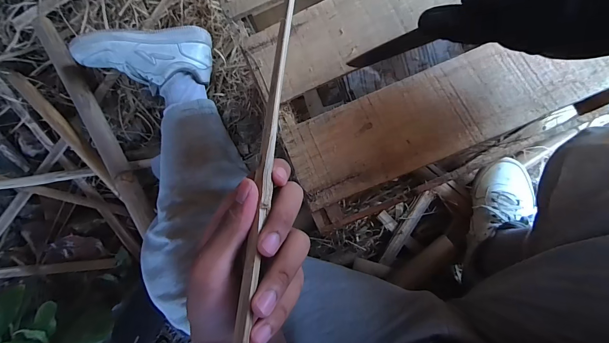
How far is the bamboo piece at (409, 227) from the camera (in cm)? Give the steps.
Endpoints: (429, 190), (383, 265)
Physical span ≈ 18.3 cm
Span in pixels = √((429 - 383)² + (265 - 190)²) = 88 px
Focal length ≈ 300 px
Depth = focal length × physical span / span in pixels = 300 × 18.3 / 88 = 62.4 cm
